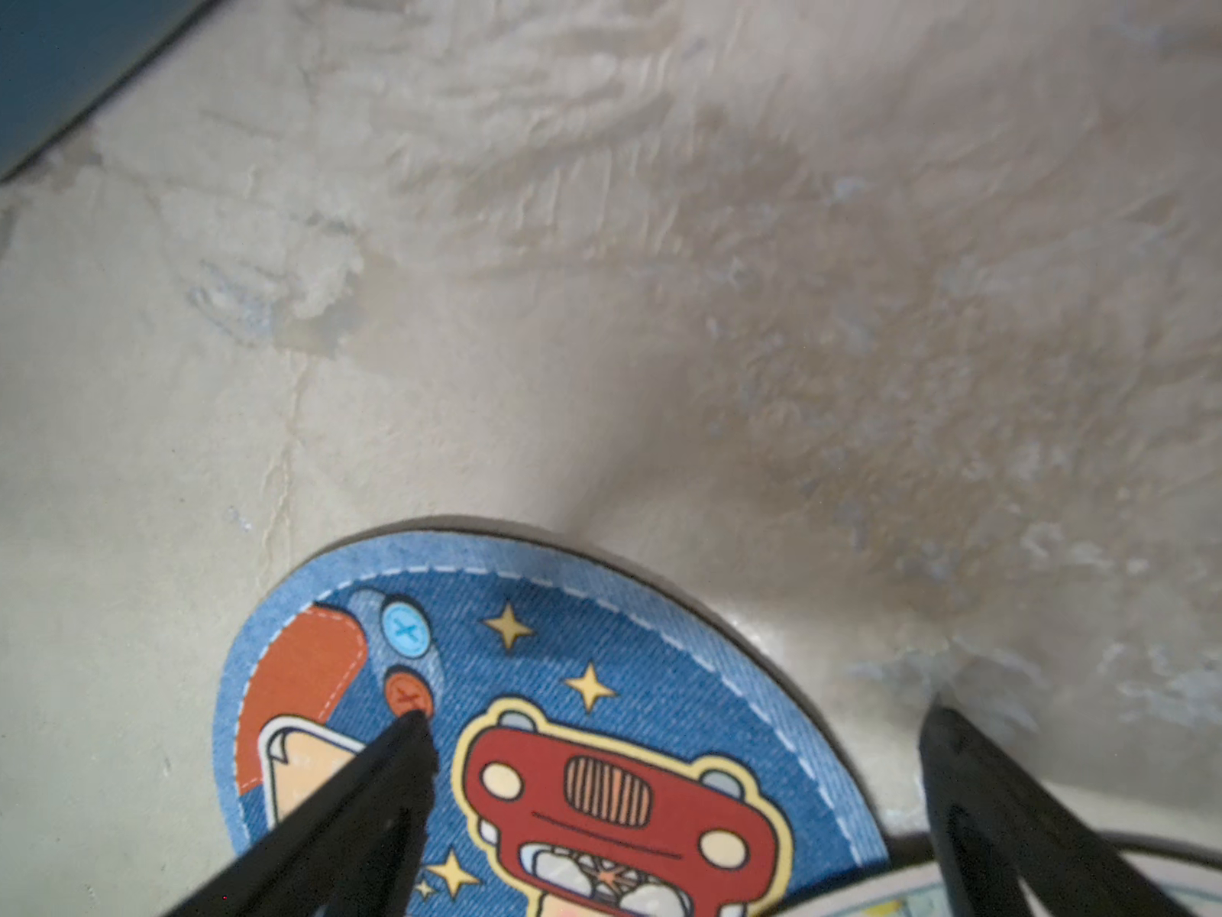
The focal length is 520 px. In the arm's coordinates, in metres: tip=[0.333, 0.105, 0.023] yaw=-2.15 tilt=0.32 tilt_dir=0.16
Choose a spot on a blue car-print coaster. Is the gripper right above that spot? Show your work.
Blue car-print coaster: pixel (643, 788)
Going straight down, the gripper lands at: (692, 707)
Offset right in the image ≈ -0.011 m
Offset up in the image ≈ -0.022 m
Image right, in the arm's axes = (cos(yaw), sin(yaw)) = (cos(-2.15), sin(-2.15)) = (-0.547, -0.837)
Image up, in the arm's axes = (-sin(yaw), cos(yaw)) = (0.837, -0.547)
Move = offset right × image right + offset up × image up = -0.011 × (-0.547, -0.837) + (-0.022) × (0.837, -0.547) = (-0.012, 0.021) m
Target = tip + move = (0.333, 0.105) + (-0.012, 0.021) = (0.321, 0.126) m
Distance to move = √((-0.012)² + 0.021²) = 0.024 m
Lined up (within 0.02 m)? 0.024 ≥ 0.02, so no
